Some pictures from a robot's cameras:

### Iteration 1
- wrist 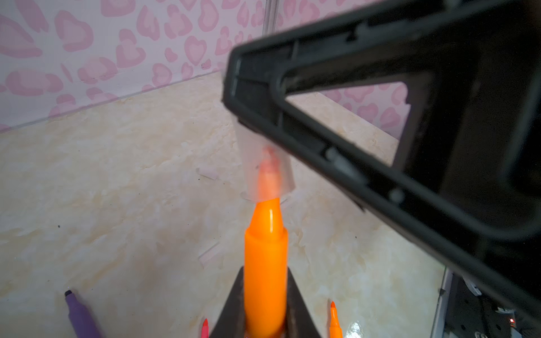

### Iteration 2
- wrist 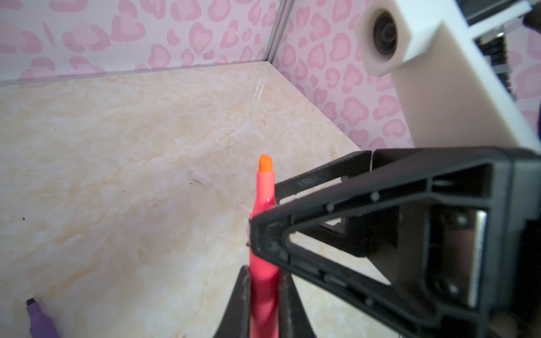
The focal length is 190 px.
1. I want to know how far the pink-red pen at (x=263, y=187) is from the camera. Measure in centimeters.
8.6
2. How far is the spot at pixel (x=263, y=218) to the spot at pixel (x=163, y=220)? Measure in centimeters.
26.6
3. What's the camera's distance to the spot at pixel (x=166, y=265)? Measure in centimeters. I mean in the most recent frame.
25.8
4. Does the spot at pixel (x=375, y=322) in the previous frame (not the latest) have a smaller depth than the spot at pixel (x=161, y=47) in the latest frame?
yes
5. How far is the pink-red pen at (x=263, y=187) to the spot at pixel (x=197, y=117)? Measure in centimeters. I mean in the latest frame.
39.4
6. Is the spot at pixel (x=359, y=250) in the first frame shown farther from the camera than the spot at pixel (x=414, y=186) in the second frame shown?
yes
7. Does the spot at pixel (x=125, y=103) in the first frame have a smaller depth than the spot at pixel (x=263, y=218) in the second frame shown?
no
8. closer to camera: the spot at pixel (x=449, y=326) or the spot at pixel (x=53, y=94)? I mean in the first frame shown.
spot at pixel (x=449, y=326)
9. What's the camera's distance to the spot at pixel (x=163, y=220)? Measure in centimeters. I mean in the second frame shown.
28.8
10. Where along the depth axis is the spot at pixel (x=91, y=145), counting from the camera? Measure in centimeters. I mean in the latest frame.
31.5
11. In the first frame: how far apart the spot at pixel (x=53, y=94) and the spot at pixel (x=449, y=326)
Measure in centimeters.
79.9
